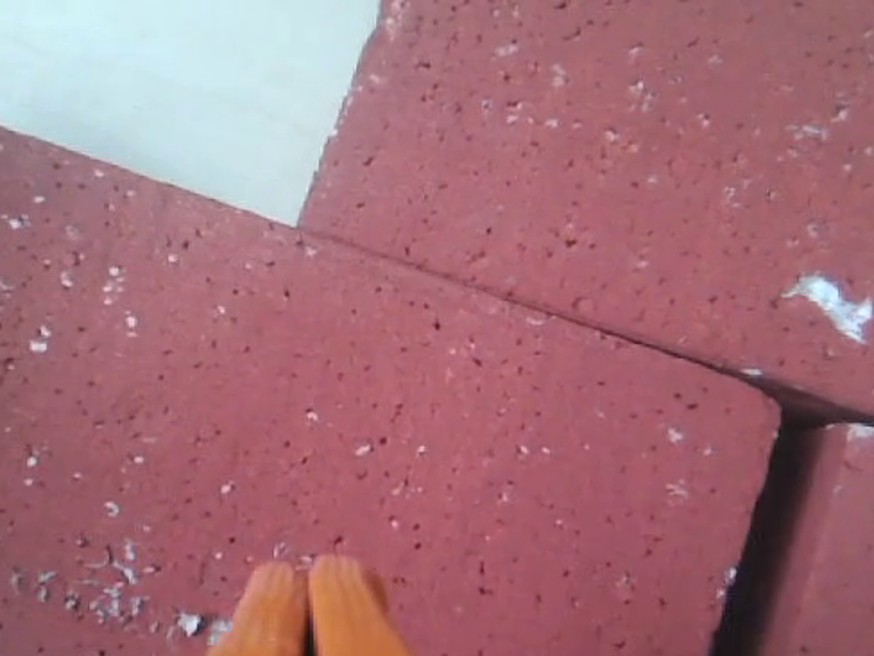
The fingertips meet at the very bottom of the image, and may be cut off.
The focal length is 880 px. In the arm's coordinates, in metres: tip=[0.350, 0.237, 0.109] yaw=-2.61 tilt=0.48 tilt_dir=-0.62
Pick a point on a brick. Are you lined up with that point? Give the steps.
Brick: at (86, 375)
Where the gripper would land: (377, 566)
Offset right in the picture ≈ -0.069 m
Offset up in the picture ≈ 0.042 m
Picture right, in the arm's axes = (cos(yaw), sin(yaw)) = (cos(-2.61), sin(-2.61)) = (-0.862, -0.507)
Picture up, in the arm's axes = (-sin(yaw), cos(yaw)) = (0.507, -0.862)
Move = offset right × picture right + offset up × picture up = -0.069 × (-0.862, -0.507) + 0.042 × (0.507, -0.862) = (0.081, -0.001) m
Target = tip + move = (0.350, 0.237) + (0.081, -0.001) = (0.431, 0.236) m
Distance to move = √(0.081² + (-0.001)²) = 0.081 m
Lined up (within 0.02 m)? 0.081 ≥ 0.02, so no
